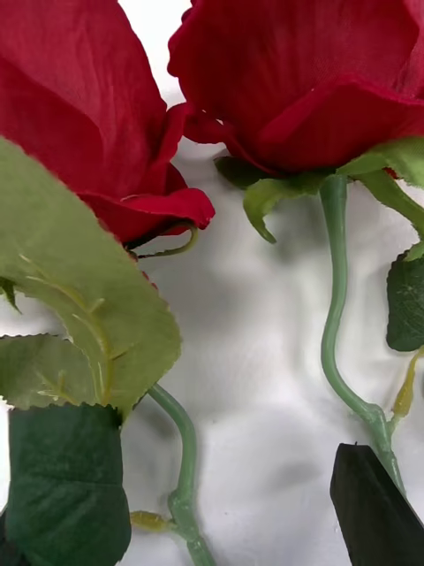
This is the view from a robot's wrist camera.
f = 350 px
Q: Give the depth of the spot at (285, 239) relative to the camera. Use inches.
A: Somewhere near 5.0 inches.
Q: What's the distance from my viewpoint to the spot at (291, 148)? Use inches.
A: Approximately 3.5 inches.
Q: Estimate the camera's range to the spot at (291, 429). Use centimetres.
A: About 11.5 centimetres.
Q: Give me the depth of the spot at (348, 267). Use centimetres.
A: About 12.6 centimetres from the camera.
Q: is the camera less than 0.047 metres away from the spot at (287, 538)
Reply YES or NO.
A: NO.
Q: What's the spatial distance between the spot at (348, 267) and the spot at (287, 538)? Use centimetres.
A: Roughly 9.2 centimetres.
